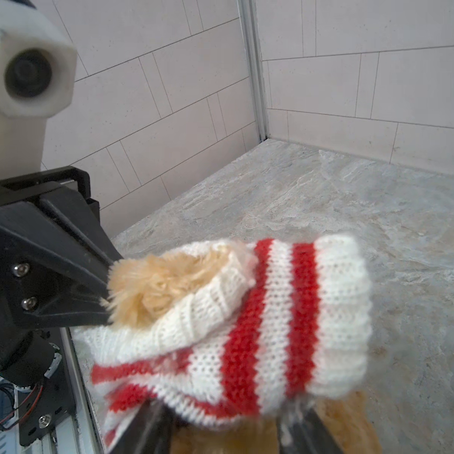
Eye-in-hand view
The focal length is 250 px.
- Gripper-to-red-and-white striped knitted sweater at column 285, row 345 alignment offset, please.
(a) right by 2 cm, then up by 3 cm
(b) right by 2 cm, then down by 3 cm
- a
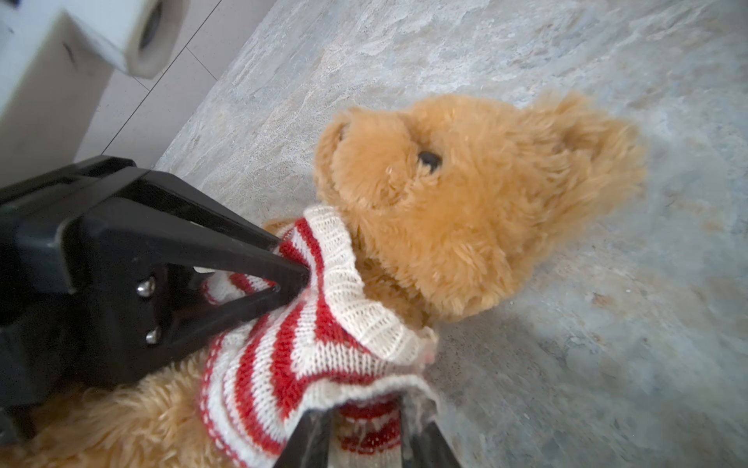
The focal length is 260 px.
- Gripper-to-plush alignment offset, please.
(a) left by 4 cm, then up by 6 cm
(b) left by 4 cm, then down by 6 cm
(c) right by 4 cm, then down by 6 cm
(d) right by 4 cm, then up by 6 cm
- d
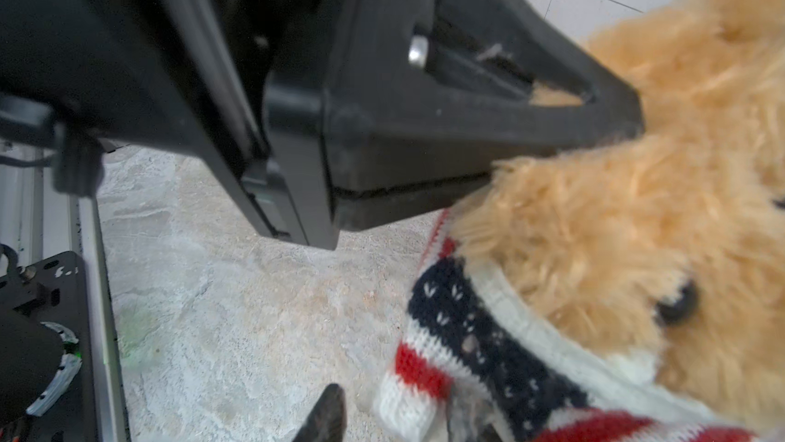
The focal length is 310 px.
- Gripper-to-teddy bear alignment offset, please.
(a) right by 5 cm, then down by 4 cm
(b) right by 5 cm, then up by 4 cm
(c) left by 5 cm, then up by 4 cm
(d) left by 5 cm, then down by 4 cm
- b
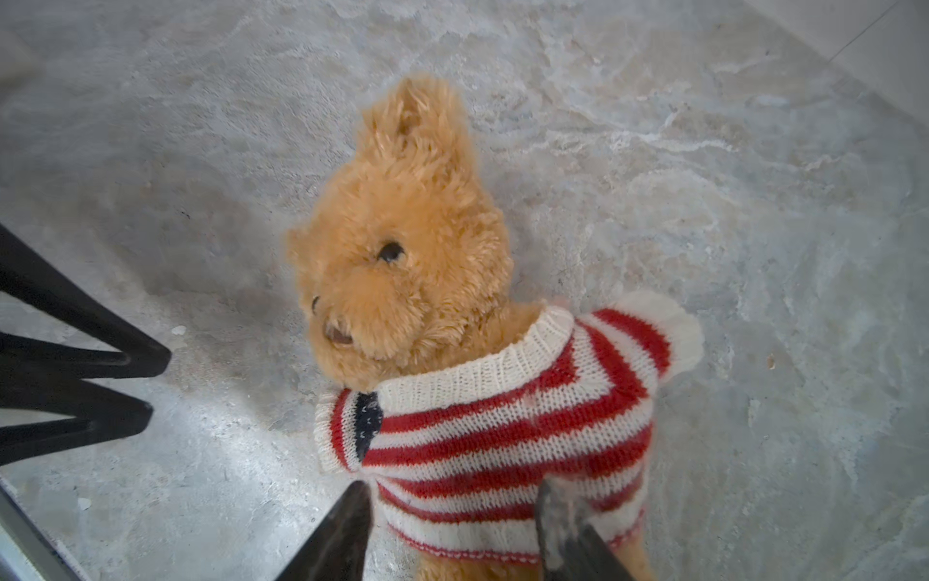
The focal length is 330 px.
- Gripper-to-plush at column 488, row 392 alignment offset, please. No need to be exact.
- right by 2 cm, then up by 0 cm
